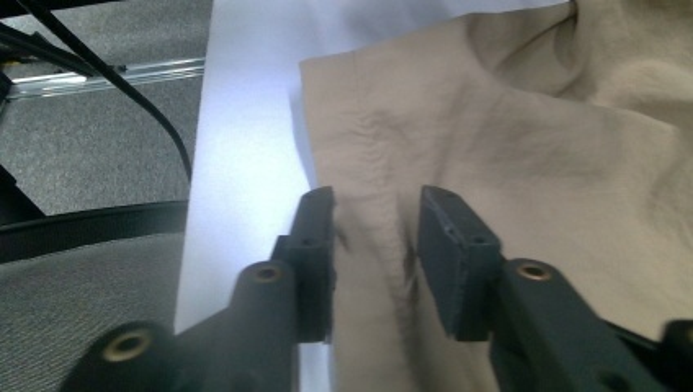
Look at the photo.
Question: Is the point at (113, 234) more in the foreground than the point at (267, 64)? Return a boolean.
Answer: False

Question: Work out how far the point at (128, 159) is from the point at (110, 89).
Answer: Approx. 32.5 cm

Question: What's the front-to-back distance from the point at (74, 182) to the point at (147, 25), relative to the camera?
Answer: Approx. 35.7 cm

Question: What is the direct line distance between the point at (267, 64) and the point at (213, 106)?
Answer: Approx. 3.1 cm

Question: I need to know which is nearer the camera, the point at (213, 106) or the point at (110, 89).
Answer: The point at (213, 106)

